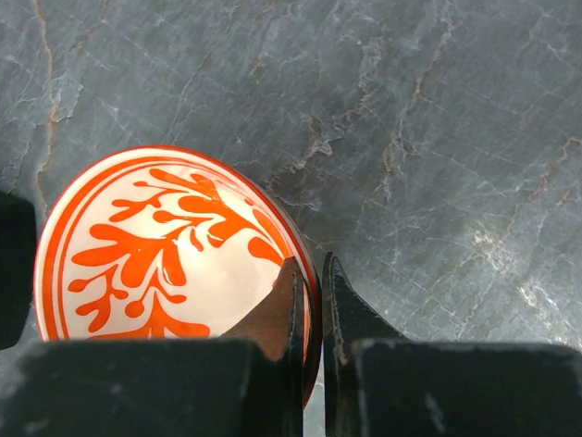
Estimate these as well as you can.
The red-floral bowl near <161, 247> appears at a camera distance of 17.8 centimeters.
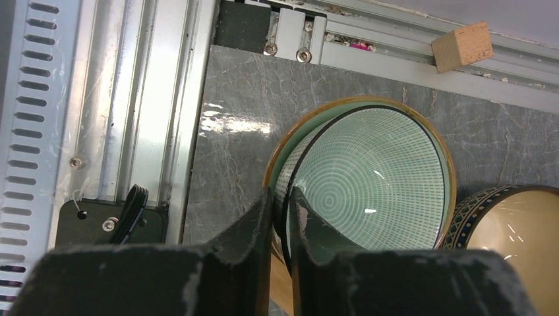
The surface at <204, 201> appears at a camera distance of 21.8 centimeters.
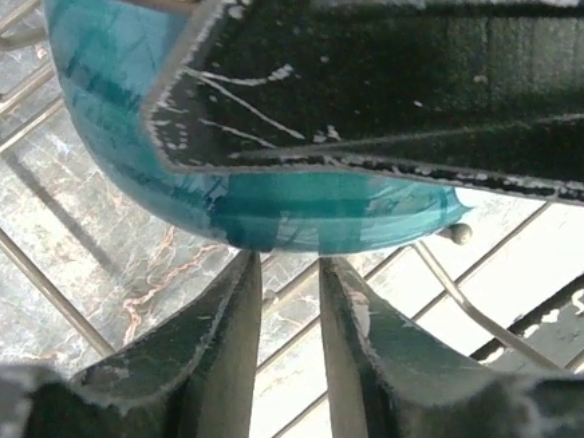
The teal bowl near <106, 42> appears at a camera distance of 9.4 centimeters.
